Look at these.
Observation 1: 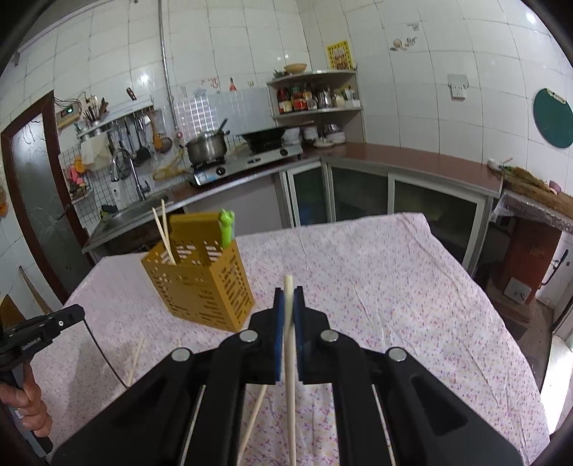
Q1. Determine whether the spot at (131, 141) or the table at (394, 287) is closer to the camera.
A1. table at (394, 287)

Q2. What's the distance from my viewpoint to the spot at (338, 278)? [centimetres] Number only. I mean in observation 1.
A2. 38.7

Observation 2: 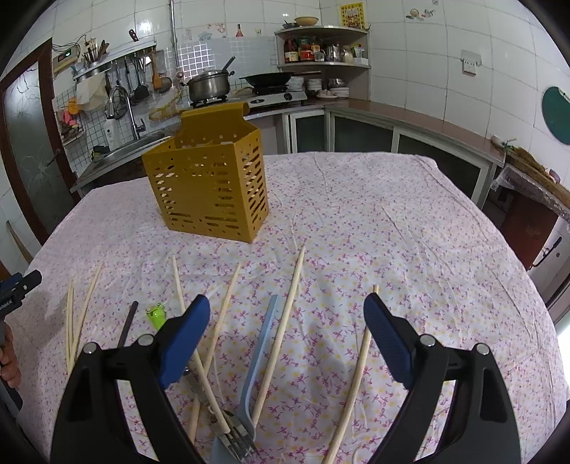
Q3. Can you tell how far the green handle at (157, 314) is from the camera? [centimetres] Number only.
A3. 19.1

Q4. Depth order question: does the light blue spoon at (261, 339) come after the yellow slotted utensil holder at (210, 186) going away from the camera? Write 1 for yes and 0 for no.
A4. 0

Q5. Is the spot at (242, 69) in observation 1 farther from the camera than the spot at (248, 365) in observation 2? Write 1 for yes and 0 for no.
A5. 1

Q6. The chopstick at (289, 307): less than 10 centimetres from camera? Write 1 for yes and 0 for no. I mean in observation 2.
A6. 0

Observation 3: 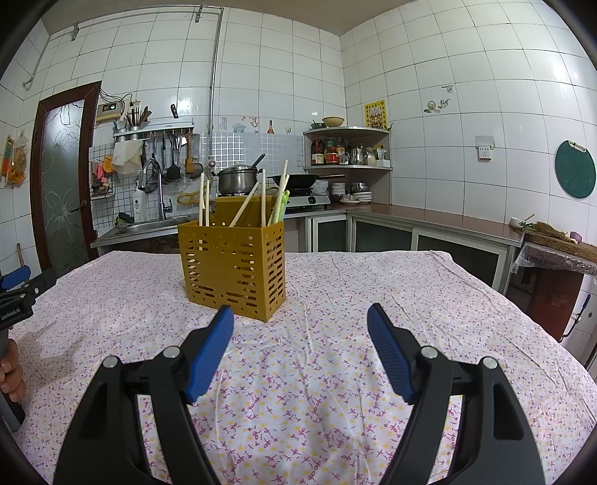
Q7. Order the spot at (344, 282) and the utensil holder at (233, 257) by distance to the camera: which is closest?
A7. utensil holder at (233, 257)

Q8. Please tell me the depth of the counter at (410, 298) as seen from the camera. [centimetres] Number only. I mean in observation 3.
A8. 33.9

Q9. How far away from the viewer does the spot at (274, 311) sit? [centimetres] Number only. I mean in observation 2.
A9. 20.5

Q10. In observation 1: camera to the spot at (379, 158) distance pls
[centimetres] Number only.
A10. 111.9

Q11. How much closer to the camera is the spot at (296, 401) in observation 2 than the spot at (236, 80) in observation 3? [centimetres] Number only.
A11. 130.4

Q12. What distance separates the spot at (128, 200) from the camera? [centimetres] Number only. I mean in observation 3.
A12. 125.3

